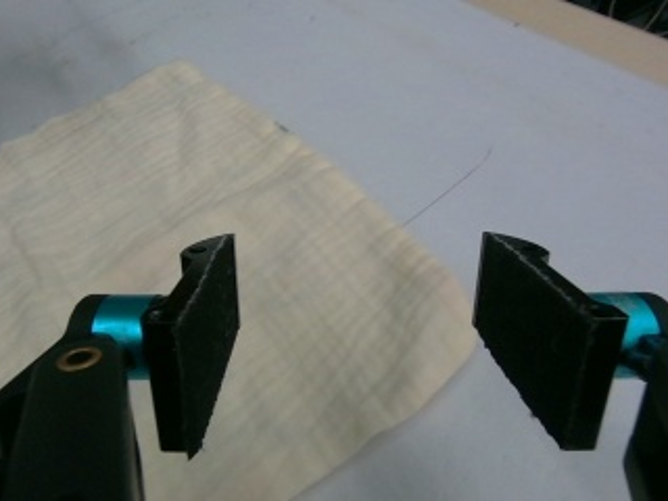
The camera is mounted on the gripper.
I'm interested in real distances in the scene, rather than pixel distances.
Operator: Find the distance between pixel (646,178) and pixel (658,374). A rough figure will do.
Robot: 8 in
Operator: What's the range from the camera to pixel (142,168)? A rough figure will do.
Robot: 10 in
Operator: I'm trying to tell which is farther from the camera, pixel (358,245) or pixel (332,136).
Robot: pixel (332,136)
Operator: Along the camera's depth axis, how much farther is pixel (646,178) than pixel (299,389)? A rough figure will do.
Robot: 2 in
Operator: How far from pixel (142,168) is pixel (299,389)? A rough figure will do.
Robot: 7 in
